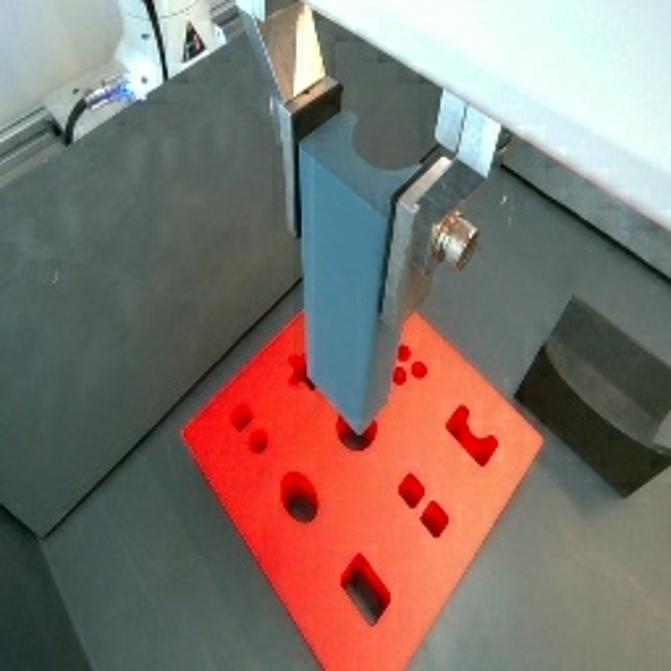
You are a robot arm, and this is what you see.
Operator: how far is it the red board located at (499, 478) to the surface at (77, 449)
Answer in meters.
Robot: Just about 0.374 meters.
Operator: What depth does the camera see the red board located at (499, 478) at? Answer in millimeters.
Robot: Depth: 340 millimeters.
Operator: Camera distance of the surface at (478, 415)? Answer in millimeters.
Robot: About 365 millimeters.
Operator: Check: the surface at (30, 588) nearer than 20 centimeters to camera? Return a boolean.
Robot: false
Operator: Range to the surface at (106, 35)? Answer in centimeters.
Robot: Close to 71.4 centimeters.
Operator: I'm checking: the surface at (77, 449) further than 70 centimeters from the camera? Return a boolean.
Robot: false
